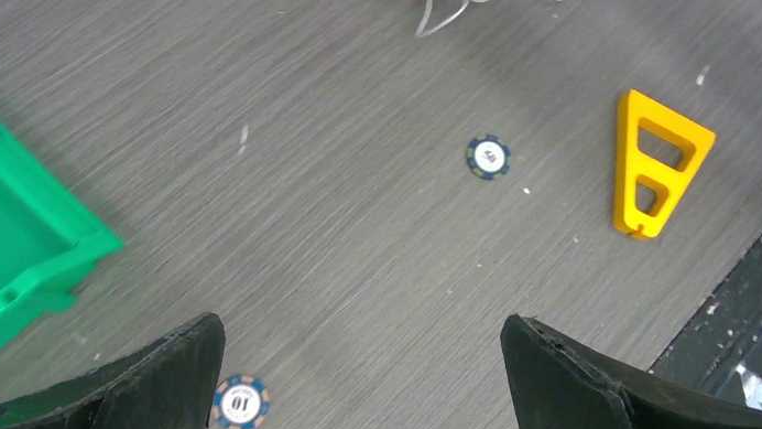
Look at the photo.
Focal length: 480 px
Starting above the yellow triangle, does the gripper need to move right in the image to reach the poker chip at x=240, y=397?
no
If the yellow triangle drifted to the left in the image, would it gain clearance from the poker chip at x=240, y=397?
no
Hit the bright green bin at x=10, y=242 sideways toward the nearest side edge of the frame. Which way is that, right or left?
left
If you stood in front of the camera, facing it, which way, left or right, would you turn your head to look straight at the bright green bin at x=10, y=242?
right
